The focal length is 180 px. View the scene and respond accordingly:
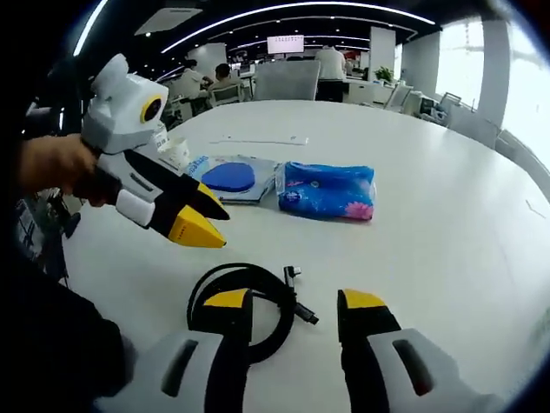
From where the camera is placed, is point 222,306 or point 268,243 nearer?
point 222,306

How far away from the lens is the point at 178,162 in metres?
0.341

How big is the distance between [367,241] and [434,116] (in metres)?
2.583

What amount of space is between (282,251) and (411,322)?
0.175m

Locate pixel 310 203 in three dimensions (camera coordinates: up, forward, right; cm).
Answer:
(0.4, 24.8, 4.8)

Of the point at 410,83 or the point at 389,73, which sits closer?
the point at 389,73

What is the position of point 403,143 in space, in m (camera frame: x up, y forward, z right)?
(0.194, 0.427, 0.377)

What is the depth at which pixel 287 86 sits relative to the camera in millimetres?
960

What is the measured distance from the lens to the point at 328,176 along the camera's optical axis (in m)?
0.253

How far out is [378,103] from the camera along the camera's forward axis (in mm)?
2314

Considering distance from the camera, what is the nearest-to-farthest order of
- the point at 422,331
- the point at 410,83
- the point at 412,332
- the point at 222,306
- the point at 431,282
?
the point at 412,332
the point at 222,306
the point at 422,331
the point at 431,282
the point at 410,83

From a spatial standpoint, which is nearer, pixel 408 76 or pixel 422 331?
pixel 422 331

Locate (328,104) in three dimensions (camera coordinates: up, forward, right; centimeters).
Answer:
(50.4, 78.2, 25.0)

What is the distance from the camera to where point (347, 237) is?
220 millimetres

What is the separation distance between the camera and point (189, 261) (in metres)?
0.220

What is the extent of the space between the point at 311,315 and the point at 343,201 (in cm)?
15.5

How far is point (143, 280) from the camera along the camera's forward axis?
0.199 metres

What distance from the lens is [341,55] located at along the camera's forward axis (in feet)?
5.877

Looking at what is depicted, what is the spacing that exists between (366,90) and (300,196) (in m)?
2.987

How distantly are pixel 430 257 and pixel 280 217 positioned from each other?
0.728ft

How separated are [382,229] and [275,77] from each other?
115.2 cm

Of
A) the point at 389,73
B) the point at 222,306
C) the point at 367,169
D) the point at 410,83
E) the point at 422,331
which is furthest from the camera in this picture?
the point at 410,83

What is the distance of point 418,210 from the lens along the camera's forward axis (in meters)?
0.235
